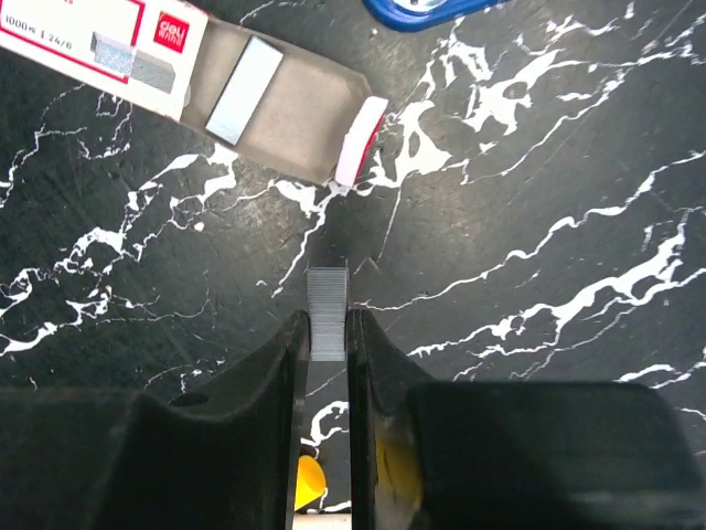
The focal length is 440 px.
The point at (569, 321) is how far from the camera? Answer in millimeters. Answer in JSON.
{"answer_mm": 200}
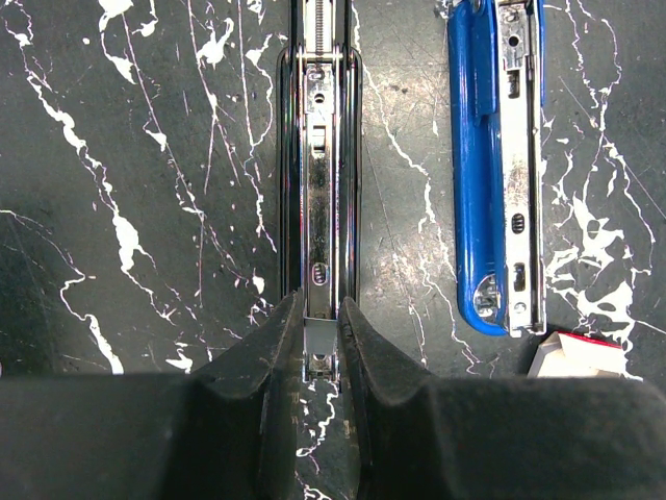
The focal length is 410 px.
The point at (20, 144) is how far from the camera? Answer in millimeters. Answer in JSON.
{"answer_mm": 191}
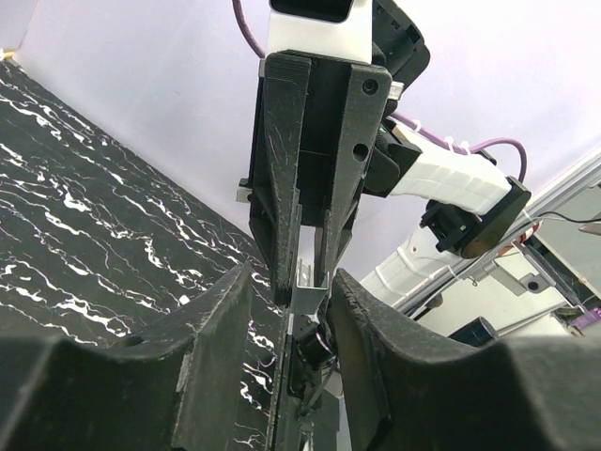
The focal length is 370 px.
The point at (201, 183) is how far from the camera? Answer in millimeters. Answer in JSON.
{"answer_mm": 851}
